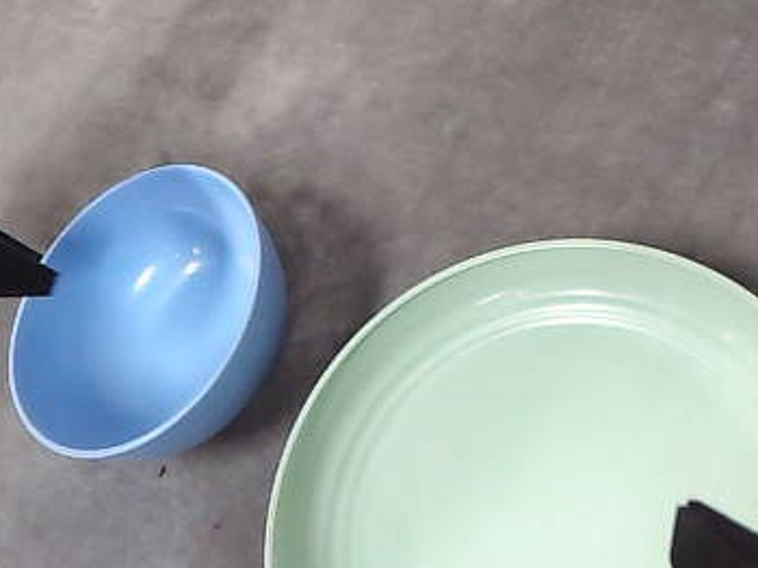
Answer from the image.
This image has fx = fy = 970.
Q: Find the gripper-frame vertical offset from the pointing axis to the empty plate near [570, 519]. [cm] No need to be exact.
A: Move 12 cm down.
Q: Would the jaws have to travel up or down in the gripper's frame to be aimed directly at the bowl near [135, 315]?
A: It's down.
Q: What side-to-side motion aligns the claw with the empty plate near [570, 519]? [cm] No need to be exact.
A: Should be 9 cm right.
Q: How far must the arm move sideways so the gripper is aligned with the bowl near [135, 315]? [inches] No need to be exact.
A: 3 in left.
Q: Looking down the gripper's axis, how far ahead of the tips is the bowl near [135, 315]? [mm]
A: Roughly 335 mm.
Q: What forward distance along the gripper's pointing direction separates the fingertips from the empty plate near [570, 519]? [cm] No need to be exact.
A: 18 cm ahead.
